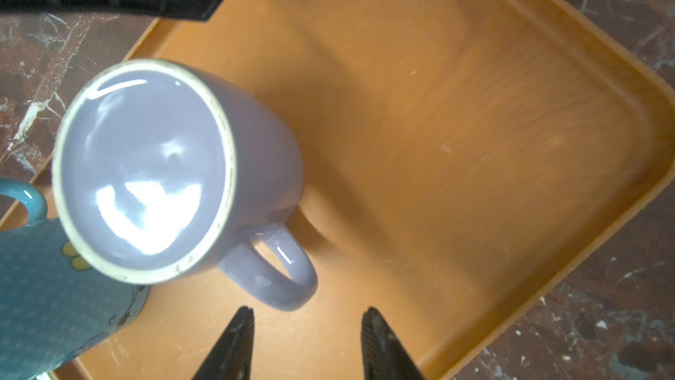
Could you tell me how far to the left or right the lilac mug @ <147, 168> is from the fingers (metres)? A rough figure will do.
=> From here, 0.06 metres left.
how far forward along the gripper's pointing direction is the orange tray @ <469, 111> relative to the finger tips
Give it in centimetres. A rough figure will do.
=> 9 centimetres in the pointing direction.
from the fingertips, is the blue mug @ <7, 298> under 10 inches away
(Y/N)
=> Y
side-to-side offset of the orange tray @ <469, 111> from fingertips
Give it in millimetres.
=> 98 millimetres right to line up with the orange tray @ <469, 111>.
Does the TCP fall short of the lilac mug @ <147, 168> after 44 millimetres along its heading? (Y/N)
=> N
